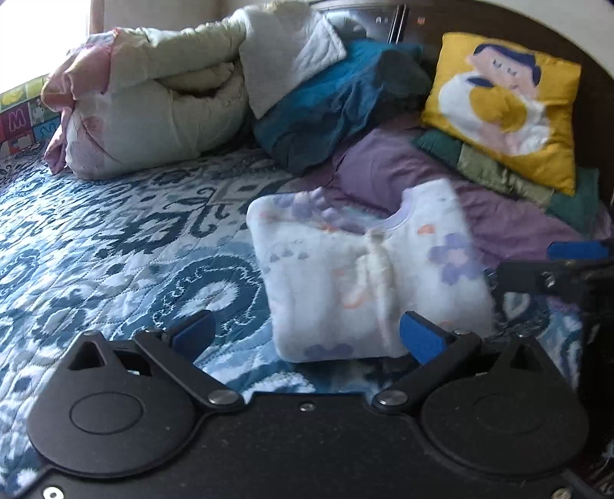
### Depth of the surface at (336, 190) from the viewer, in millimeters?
534

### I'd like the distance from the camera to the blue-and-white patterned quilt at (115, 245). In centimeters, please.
37.7

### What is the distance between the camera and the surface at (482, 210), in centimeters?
42.7

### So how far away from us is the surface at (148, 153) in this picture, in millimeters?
572

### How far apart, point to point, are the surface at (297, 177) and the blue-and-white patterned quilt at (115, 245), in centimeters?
37.5

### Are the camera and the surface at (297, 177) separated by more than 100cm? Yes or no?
no

